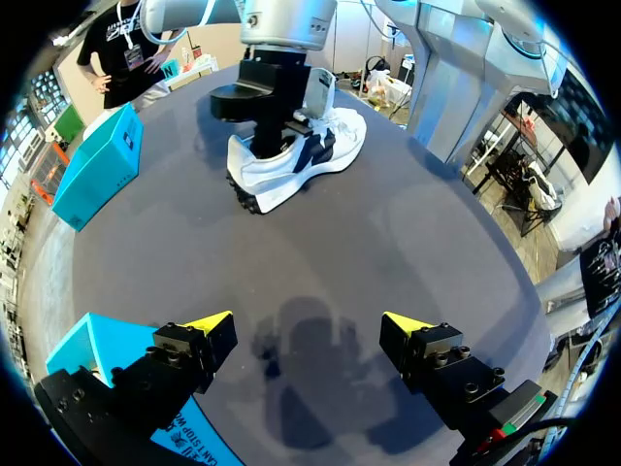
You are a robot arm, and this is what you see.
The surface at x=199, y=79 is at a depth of 70.0 cm.
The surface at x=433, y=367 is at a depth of 5.1 cm.
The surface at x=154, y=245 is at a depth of 29.7 cm.
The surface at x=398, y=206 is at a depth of 32.5 cm.
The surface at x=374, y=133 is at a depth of 41.3 cm.
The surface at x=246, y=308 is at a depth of 25.6 cm.
